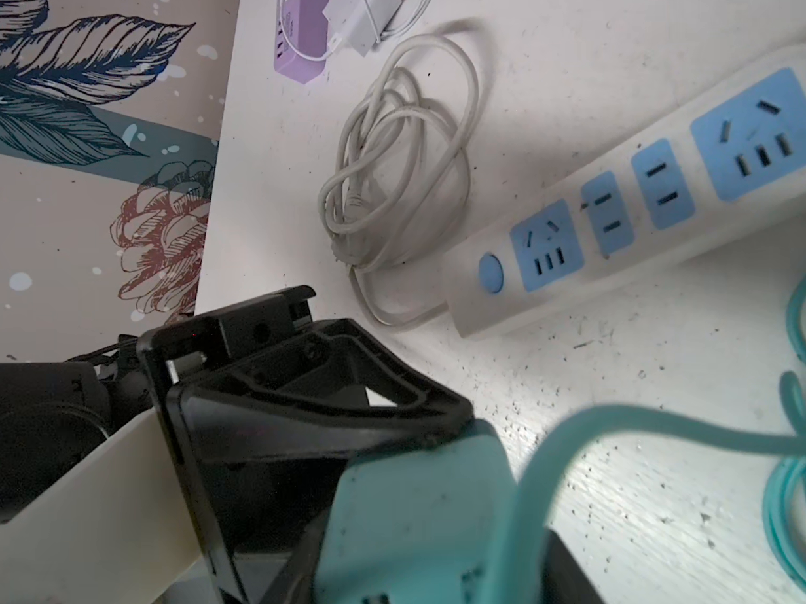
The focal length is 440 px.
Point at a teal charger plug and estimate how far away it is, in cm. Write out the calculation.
Position in the image: (418, 506)
Edge pixels: (326, 527), (481, 574)
Span in the image = sqrt((481 - 326)^2 + (574 - 527)^2) = 162 px
True span: about 3.1 cm
Depth = focal length * true span / span in the image = 440 * 3.1 / 162 = 8.4 cm
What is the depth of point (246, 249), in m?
0.546
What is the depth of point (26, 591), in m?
0.095
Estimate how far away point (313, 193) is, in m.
0.437
